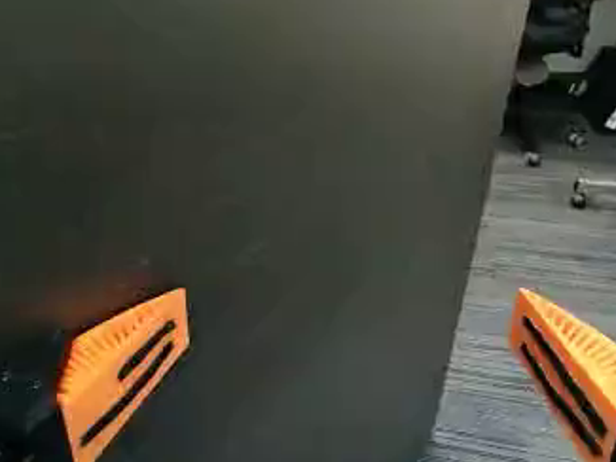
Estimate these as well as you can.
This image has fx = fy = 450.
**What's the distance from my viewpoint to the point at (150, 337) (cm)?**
~16.5cm

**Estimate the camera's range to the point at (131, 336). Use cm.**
~15.8cm

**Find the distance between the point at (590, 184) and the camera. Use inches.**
~68.1in

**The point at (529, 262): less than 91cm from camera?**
no

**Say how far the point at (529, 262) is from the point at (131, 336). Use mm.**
~1590mm

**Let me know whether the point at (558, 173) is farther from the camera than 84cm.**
yes

